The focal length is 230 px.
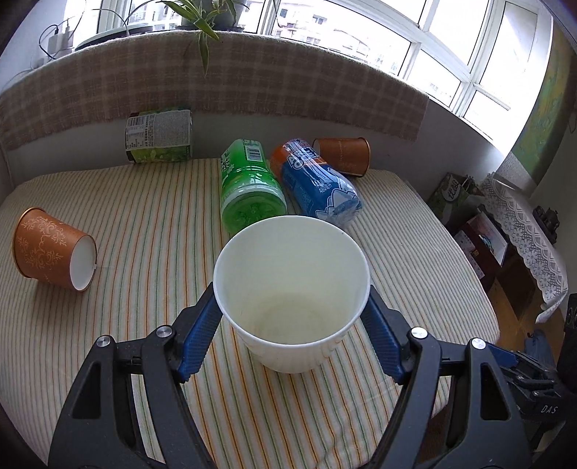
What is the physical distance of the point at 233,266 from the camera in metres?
0.114

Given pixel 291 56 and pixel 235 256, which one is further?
pixel 291 56

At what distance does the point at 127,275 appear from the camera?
17.1 cm

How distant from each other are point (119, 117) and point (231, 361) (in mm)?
372

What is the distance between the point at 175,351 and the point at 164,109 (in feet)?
1.102

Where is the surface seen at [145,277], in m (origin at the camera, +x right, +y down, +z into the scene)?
(-0.132, 0.041, 0.177)

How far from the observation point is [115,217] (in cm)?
20.7

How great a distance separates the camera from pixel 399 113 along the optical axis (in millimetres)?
404

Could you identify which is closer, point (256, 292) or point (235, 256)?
point (235, 256)

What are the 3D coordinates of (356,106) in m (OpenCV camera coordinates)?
(0.130, -0.245, 0.372)

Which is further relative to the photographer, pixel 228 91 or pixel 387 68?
pixel 387 68

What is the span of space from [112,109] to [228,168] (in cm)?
23.8

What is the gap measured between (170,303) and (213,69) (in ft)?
1.020

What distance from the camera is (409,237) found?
318 mm

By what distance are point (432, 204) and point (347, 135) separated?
0.543m

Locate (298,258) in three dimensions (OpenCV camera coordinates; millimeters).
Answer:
(6, 14, 137)

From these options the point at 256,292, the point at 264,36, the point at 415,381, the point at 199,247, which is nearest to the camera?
the point at 415,381

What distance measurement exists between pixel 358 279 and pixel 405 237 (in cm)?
24.9

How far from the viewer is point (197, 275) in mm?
196

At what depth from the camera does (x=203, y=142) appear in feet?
1.108

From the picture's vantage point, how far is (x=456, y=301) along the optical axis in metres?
0.252

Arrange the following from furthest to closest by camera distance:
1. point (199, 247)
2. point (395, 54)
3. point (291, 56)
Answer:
point (395, 54)
point (291, 56)
point (199, 247)

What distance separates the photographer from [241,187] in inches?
7.79
